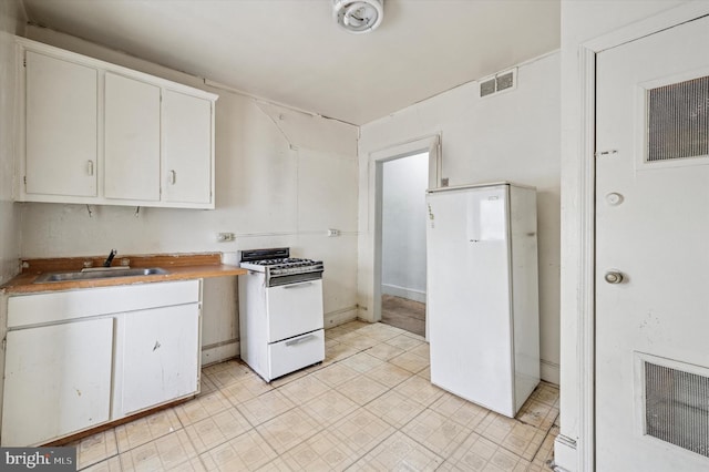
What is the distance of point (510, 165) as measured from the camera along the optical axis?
250 centimetres

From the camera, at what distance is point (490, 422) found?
1.84 metres

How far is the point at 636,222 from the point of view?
1292 mm

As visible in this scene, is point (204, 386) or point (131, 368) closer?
point (131, 368)

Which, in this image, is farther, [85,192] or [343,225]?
[343,225]

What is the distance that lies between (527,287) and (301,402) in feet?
6.24

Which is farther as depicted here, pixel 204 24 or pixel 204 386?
pixel 204 386

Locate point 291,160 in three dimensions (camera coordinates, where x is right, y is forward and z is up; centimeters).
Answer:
(-74, 326, 90)

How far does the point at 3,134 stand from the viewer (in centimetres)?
145

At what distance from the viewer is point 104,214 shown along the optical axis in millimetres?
2154

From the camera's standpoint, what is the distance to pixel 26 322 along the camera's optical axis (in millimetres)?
1497

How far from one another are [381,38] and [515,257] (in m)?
1.87

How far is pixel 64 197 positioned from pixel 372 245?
292 centimetres

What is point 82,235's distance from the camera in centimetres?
207

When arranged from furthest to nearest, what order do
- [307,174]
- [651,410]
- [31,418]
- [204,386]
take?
[307,174] → [204,386] → [31,418] → [651,410]

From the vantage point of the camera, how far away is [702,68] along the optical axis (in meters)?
1.15

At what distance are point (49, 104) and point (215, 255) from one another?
4.95ft

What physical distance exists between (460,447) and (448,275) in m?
1.08

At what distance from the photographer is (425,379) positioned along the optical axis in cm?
237

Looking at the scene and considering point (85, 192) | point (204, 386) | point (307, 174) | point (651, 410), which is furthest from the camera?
point (307, 174)

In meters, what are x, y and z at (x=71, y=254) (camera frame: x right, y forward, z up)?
(-2.09, 2.03, -0.14)

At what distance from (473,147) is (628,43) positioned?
1440 millimetres

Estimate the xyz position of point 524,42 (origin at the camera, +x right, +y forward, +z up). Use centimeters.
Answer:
(132, 213, 150)
